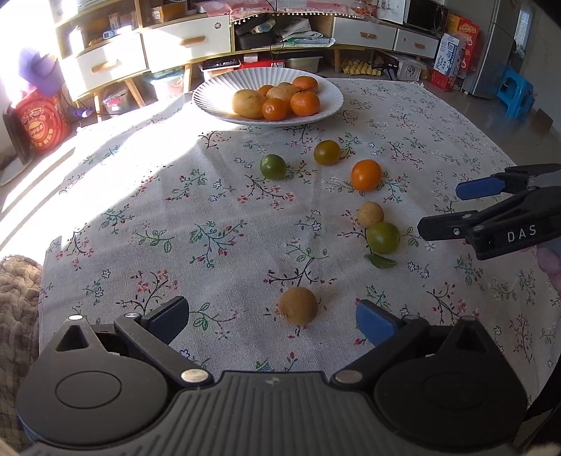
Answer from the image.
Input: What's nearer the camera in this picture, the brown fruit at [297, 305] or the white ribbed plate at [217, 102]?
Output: brown fruit
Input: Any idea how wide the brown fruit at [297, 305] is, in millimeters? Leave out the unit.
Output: 25
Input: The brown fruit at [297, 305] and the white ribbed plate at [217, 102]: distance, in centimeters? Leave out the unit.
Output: 30
